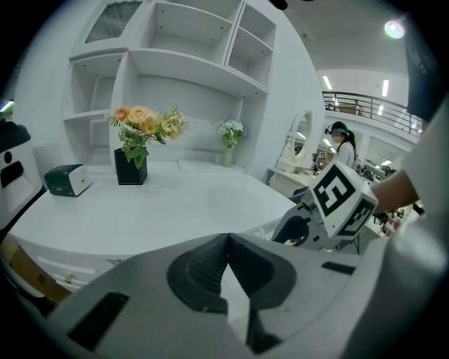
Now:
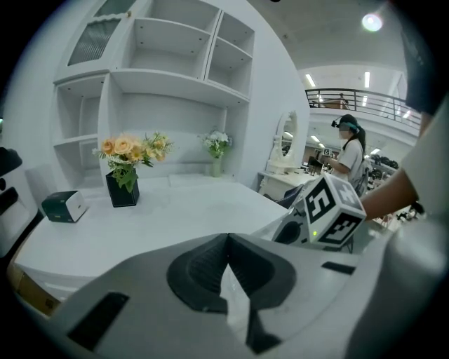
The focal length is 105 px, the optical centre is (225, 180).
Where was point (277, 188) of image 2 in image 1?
[286, 186]
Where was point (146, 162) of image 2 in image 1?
[158, 139]
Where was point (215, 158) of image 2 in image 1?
[228, 147]
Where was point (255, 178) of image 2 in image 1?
[265, 173]
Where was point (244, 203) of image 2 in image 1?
[255, 194]
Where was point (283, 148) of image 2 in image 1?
[295, 148]
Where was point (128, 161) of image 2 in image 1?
[141, 132]
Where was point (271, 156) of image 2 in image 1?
[283, 153]
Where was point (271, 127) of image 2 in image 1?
[286, 124]
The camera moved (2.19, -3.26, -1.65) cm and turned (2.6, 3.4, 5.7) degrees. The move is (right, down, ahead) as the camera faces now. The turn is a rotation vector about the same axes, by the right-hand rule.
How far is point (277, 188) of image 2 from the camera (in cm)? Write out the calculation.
Match in image 1: (286, 186)
Lens distortion: too large to triangulate
Depth ≈ 103.3 cm
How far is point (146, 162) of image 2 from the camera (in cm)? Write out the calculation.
Match in image 1: (158, 139)
Lens distortion: too large to triangulate
Depth ≈ 27.5 cm
